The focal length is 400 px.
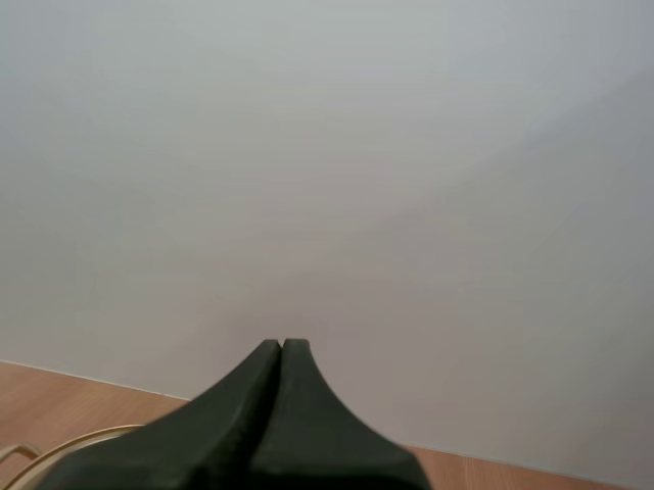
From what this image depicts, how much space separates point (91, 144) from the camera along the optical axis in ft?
1.649

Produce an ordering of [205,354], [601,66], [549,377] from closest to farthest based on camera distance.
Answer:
[601,66] < [549,377] < [205,354]

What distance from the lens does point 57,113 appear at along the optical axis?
499 mm

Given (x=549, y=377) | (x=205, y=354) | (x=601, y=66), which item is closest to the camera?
(x=601, y=66)

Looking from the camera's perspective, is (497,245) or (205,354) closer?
(497,245)

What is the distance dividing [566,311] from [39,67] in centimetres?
69.8

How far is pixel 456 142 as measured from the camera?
431 mm

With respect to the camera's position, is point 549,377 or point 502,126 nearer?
point 502,126

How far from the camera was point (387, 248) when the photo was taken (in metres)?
0.471

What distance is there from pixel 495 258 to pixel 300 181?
0.242 metres

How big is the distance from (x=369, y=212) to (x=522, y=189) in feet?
0.555

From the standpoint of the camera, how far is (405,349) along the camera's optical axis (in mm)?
495

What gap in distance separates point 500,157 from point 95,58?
0.486m

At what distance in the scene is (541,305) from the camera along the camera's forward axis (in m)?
0.452

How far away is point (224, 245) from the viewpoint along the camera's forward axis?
1.664 ft

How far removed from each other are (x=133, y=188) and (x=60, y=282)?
0.195 meters

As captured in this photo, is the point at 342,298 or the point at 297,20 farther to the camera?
the point at 342,298

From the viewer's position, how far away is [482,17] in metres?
0.400

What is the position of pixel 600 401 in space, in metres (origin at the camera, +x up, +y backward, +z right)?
(-0.181, -0.463, 0.320)

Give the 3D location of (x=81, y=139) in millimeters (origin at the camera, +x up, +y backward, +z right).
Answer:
(141, -503, -319)

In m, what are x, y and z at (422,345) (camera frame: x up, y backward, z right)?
(-0.120, -0.490, 0.115)

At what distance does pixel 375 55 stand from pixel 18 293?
1.990ft

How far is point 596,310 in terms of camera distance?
1.450 ft
